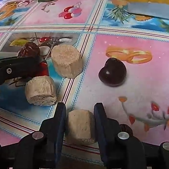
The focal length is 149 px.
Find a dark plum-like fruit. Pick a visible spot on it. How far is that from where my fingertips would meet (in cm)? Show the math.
Where the fingertips would meet: at (79, 109), depth: about 12.9 cm
Dark plum-like fruit: at (112, 71), depth: about 13.2 cm
Ahead = object depth - fingertip depth = 13.2 - 12.9 = 0.3 cm
Right of the fingertips: about 3.0 cm
Down from the fingertips: about -3.3 cm
Total distance = sqrt(ahead^2 + right^2 + down^2) = sqrt(0.3^2 + 3.0^2 + (-3.3)^2) = 4.5 cm
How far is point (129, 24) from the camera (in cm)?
20.1
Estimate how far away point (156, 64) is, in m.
0.150
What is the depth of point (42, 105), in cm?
14.1
